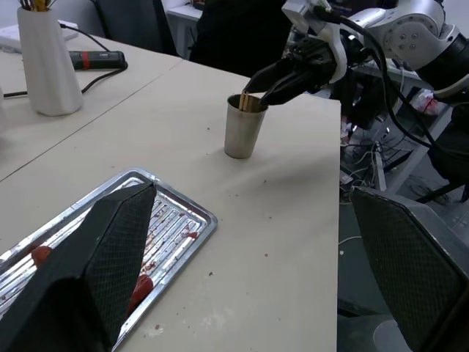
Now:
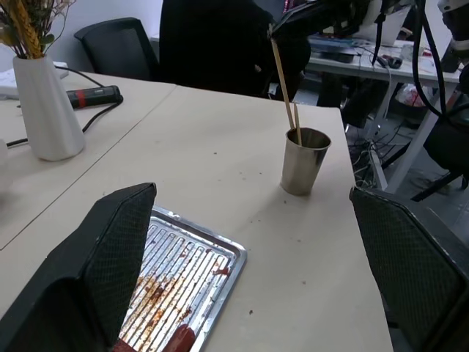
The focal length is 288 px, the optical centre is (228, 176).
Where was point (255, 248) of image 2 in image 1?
[227, 218]
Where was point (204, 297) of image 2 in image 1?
[169, 255]
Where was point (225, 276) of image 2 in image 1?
[192, 239]
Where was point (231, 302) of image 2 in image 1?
[194, 263]
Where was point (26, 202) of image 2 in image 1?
[17, 150]
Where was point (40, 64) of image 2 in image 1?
[44, 18]
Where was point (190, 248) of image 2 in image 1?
[165, 211]
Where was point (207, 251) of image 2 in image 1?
[180, 215]
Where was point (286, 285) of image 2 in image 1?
[249, 255]
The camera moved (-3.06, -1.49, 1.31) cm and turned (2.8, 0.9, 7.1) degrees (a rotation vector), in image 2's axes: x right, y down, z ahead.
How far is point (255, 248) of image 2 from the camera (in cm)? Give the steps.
In image 1: (227, 218)
Lens distortion: small
Corrected for the turn = (227, 218) rotated by (-2.8, -0.9, -7.1) degrees = (229, 233)
Disparity in x = 229 − 255 = -26 px
Pixels from centre = 229 − 228 = 1 px
Depth = (focal length × move right − pixels from centre × move ahead) / disparity = (288 × (-3.06) − 1 × 1.31) / (-26) = (-881.28 − 1.31) / (-26) = -882.59 / (-26) = 33.9 cm
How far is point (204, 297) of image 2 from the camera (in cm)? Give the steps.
In image 1: (169, 255)
Lens distortion: small
Corrected for the turn = (169, 255) rotated by (-2.8, -0.9, -7.1) degrees = (175, 278)
Disparity in x = 175 − 204 = -29 px
Pixels from centre = 175 − 228 = -53 px
Depth = (focal length × move right − pixels from centre × move ahead) / disparity = (288 × (-3.06) − (-53) × 1.31) / (-29) = (-881.28 − (-69.43)) / (-29) = -811.85 / (-29) = 28.0 cm
